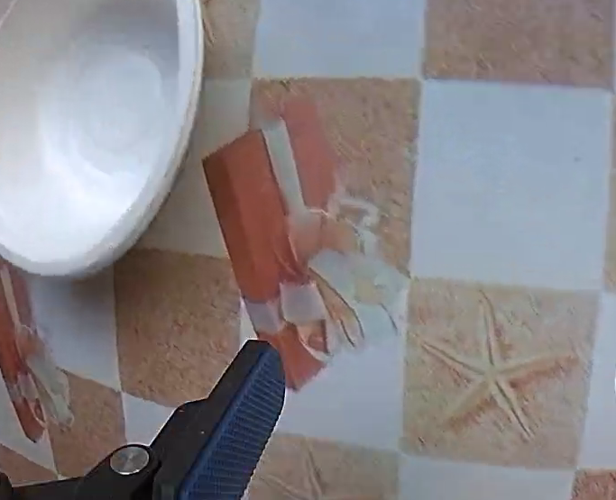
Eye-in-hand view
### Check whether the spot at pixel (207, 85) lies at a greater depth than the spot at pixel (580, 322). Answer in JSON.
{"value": true}

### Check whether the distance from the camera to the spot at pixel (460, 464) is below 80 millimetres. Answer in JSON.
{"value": false}

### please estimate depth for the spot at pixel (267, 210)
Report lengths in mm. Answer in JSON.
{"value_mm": 176}

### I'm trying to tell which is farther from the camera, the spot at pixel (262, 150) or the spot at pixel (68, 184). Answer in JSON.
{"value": "spot at pixel (68, 184)"}

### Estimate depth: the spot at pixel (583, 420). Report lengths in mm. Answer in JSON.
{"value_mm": 144}

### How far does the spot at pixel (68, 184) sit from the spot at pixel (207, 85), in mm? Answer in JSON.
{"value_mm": 75}

